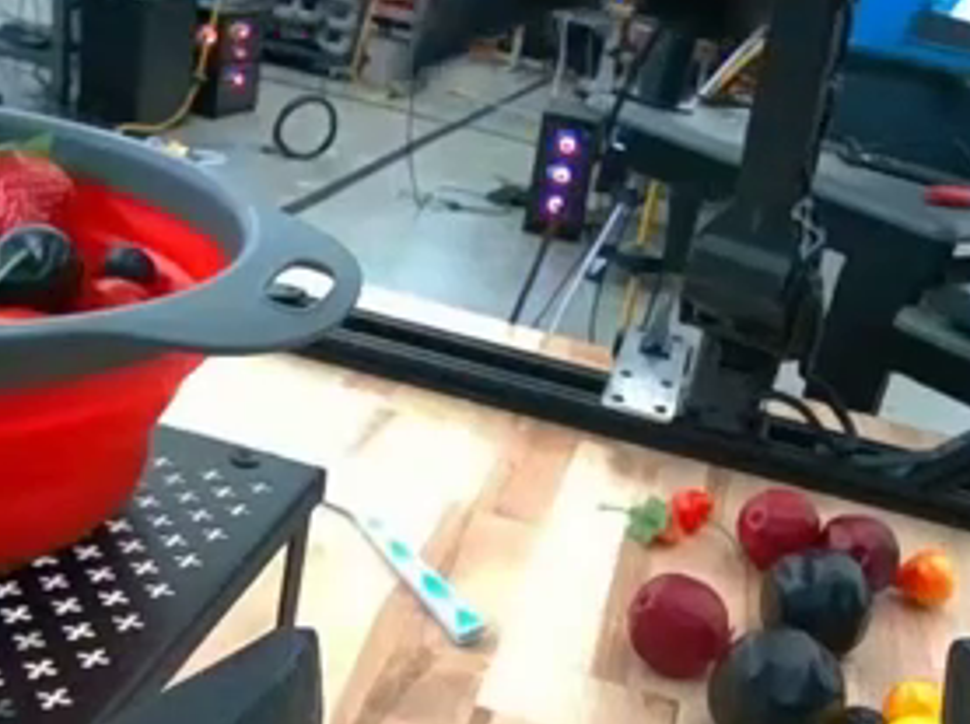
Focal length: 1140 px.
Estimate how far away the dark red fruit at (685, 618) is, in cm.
53.5
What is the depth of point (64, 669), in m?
0.249
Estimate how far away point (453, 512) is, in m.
0.610
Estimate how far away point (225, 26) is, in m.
3.791
